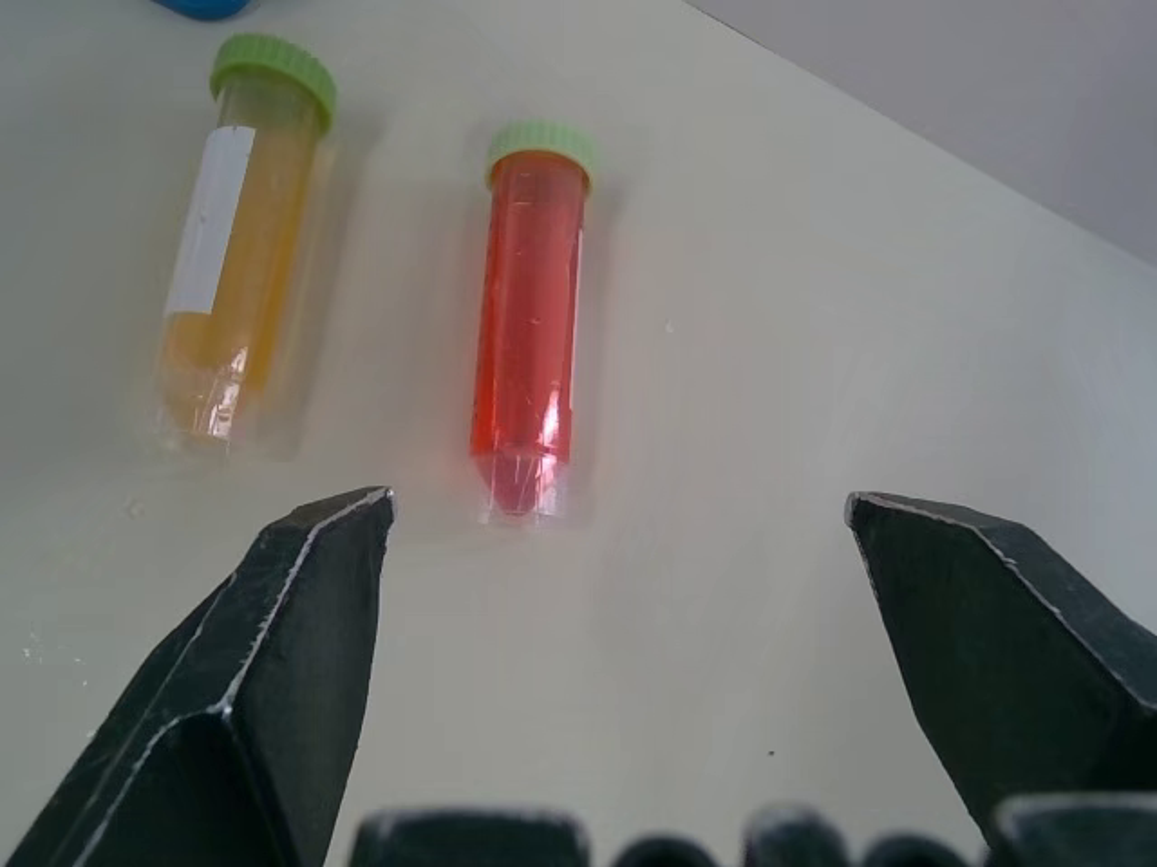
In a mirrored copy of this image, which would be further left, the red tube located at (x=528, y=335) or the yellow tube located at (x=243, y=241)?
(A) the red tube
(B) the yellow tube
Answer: (A) the red tube
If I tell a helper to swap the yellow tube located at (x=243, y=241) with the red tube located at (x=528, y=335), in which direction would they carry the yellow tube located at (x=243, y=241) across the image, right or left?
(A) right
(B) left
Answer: (A) right
